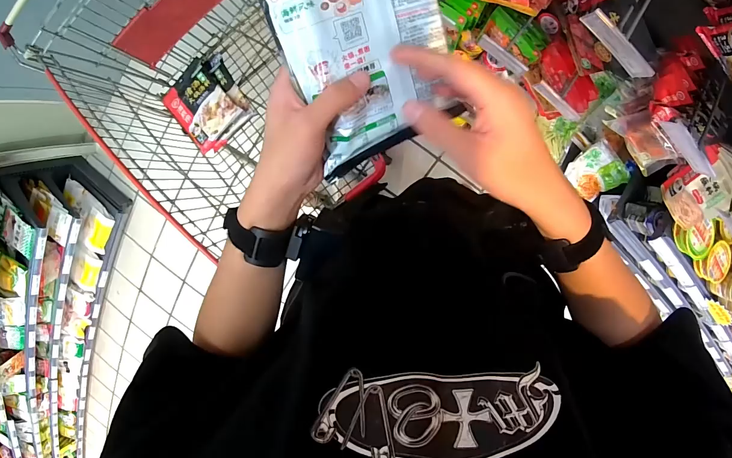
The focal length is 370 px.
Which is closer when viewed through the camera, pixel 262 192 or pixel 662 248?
pixel 262 192

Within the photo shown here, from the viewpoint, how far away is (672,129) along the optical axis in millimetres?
332

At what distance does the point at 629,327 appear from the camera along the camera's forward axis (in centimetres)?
26.7

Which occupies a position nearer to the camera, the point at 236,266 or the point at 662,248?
the point at 236,266

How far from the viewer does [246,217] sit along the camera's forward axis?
29.7cm

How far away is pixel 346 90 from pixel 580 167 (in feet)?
2.890

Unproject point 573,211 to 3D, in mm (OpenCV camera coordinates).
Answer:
(149, -16, 241)

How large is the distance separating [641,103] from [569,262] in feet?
1.304

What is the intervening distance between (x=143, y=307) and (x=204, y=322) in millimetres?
1568

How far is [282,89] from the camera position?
267mm

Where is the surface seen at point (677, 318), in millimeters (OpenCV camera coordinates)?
(283, 74, 243)

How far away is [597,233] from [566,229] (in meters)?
0.029

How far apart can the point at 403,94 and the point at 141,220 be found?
1.573 m

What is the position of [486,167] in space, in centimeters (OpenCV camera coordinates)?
(7.9, -4.2, 23.5)

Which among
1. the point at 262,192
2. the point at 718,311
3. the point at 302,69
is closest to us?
the point at 302,69

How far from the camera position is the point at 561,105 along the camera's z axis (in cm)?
59.2

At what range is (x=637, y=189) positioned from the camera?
0.767 meters

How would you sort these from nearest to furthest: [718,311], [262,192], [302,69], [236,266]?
1. [302,69]
2. [262,192]
3. [236,266]
4. [718,311]

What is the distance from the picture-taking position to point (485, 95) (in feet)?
0.723

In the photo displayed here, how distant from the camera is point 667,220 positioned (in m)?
0.597

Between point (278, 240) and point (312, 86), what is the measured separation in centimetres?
13.1

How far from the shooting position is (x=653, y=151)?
0.438 meters
